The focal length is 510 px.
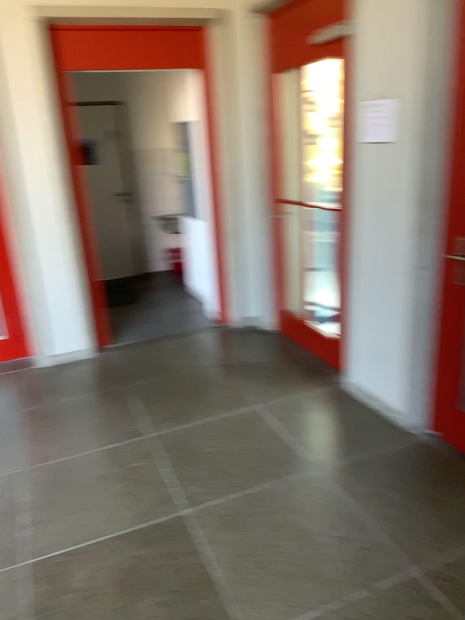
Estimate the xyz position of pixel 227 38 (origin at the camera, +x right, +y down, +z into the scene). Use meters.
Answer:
(-0.03, -1.95, 3.79)

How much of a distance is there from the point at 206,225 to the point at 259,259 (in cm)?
56

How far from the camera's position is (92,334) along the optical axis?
413cm

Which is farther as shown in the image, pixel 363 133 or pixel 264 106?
pixel 264 106

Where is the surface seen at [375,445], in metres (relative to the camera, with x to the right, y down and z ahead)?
(0.74, 0.74, 2.65)

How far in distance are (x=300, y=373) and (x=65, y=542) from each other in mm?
1854

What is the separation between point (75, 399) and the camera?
3332mm

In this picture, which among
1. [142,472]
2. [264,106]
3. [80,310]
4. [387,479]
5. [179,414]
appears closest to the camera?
[387,479]

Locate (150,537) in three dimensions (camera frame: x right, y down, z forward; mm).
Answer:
(-337, 973, 2131)

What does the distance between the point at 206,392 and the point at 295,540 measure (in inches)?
54.4

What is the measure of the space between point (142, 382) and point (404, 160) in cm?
218

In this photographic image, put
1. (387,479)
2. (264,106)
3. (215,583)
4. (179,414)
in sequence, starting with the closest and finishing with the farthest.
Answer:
(215,583), (387,479), (179,414), (264,106)

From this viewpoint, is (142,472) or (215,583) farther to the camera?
(142,472)

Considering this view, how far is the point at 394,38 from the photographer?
7.58 feet

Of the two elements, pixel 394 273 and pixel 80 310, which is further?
pixel 80 310

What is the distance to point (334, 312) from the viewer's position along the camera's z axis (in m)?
3.14

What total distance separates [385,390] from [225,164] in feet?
7.30

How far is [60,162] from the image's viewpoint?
3721 mm

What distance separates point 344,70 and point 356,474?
201 centimetres

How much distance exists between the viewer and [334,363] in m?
3.24

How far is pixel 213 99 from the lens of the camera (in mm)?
3979

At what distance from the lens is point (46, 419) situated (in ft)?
10.2

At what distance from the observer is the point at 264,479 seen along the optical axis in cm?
244
